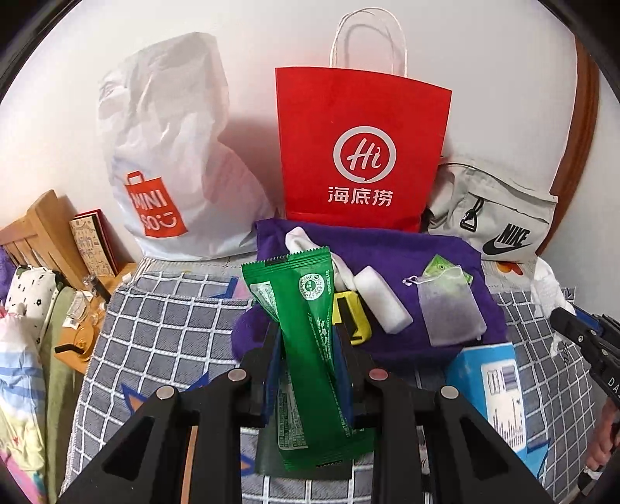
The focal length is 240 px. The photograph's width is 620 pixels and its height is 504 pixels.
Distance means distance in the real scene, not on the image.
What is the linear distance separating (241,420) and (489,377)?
0.831 feet

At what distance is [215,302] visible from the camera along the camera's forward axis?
0.312 metres

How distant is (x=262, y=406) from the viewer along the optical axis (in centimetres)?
6.7

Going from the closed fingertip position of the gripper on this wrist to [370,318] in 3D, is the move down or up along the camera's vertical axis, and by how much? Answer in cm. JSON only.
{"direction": "down", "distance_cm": 2.6}

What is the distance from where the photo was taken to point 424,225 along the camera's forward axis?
0.422 metres

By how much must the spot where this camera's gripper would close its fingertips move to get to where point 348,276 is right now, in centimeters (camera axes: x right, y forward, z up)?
(5.4, 16.8, 2.6)

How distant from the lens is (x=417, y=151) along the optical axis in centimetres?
27.0

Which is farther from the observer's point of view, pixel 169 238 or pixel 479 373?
pixel 169 238

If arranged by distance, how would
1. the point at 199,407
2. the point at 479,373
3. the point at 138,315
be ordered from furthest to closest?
the point at 138,315, the point at 479,373, the point at 199,407

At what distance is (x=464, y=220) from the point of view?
0.339 metres

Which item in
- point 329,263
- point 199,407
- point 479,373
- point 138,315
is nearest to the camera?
point 199,407

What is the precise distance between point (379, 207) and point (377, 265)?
8.9cm

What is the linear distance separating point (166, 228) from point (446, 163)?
0.440 metres

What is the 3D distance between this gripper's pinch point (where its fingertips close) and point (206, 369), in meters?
0.188

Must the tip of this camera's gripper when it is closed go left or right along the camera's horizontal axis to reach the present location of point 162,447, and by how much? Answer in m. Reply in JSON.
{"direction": "left", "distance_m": 0.039}

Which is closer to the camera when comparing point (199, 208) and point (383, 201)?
point (199, 208)

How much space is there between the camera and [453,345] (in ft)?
0.846

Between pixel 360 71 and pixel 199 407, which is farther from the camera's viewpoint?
pixel 360 71

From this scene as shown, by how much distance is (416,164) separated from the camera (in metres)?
0.284

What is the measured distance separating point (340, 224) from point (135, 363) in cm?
37.0

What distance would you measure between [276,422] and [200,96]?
11.20 inches

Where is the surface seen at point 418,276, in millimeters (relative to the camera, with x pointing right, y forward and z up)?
(174, 340, -10)

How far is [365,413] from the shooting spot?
65mm

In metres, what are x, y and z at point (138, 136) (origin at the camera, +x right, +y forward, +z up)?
(-0.184, 0.182, 0.146)

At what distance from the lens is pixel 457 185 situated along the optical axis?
1.042 ft

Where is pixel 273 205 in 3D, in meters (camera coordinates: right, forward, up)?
(-0.053, 0.375, 0.104)

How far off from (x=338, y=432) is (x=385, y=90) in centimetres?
32.8
